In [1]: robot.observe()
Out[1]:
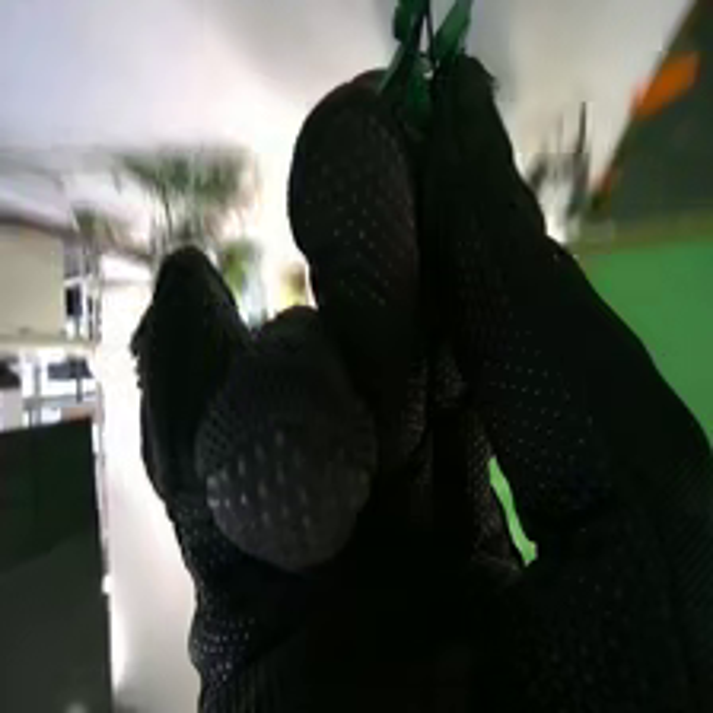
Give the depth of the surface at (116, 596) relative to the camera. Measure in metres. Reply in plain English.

From the lens, the surface at (116, 596) is about 3.255m away.

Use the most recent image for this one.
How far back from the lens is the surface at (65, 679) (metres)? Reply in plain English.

The surface at (65, 679) is at a depth of 0.768m.

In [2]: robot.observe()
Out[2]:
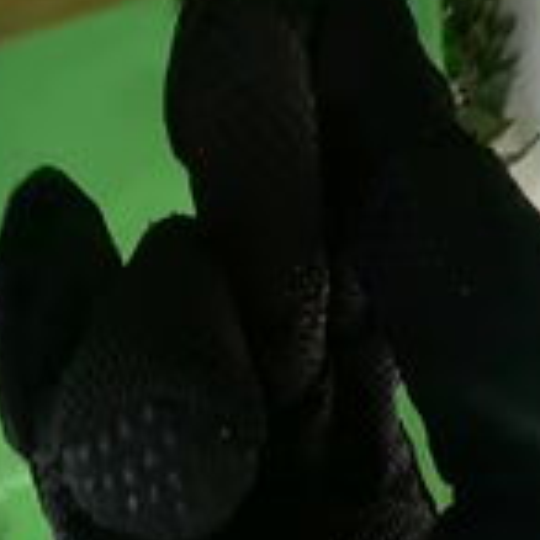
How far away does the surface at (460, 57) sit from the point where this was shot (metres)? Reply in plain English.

The camera sees the surface at (460, 57) at a depth of 2.463m.

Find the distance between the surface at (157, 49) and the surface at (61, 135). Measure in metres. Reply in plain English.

The straight-line distance between the surface at (157, 49) and the surface at (61, 135) is 0.306m.

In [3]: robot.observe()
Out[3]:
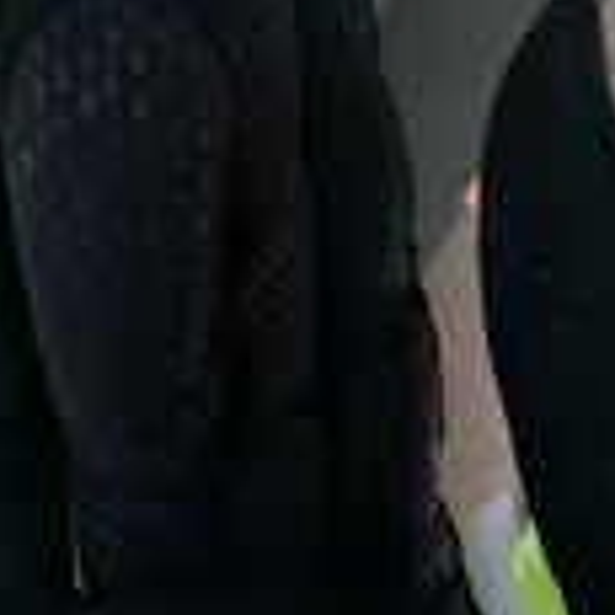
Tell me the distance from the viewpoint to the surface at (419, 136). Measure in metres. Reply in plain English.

From where the picture was taken, the surface at (419, 136) is about 0.194m away.

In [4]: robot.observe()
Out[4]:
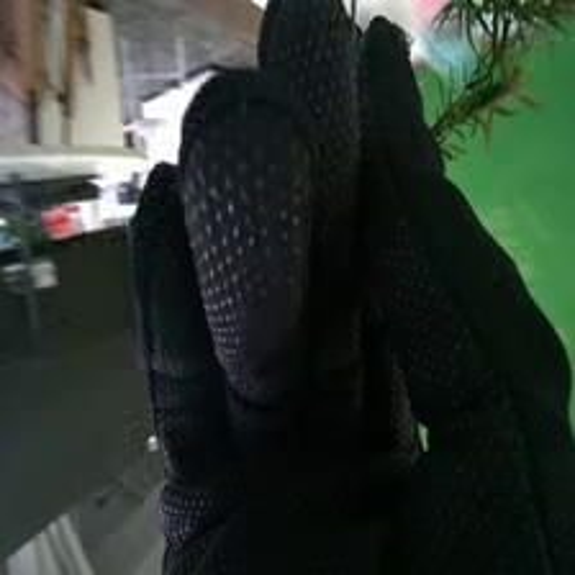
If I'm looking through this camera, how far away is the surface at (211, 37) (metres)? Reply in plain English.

The camera is separated from the surface at (211, 37) by 2.514m.

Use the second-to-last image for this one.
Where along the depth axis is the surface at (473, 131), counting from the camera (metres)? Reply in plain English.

In camera coordinates, the surface at (473, 131) has a depth of 0.201m.

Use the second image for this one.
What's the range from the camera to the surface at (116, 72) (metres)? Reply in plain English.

Along the camera's viewing axis, the surface at (116, 72) is 1.167m out.

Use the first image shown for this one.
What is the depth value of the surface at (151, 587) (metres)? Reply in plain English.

In camera coordinates, the surface at (151, 587) has a depth of 3.142m.

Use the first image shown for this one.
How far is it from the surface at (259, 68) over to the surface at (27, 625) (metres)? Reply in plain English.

The direct distance between the surface at (259, 68) and the surface at (27, 625) works out to 0.929m.

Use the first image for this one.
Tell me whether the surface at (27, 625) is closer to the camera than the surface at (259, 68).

Nope

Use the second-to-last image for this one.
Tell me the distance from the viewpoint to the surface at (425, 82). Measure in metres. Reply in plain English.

The distance between the camera and the surface at (425, 82) comes out to 0.179m.

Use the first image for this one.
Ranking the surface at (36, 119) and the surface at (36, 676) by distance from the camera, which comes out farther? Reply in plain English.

Of the surface at (36, 119) and the surface at (36, 676), the one with the larger depth is the surface at (36, 676).

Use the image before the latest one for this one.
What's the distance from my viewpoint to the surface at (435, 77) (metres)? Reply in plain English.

The surface at (435, 77) appears at a camera distance of 0.179m.

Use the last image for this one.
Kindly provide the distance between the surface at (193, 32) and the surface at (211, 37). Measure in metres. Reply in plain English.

The Euclidean distance from the surface at (193, 32) to the surface at (211, 37) measures 0.178m.

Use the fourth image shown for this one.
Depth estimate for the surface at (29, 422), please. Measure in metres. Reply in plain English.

Looking through the camera, the surface at (29, 422) is about 0.619m away.

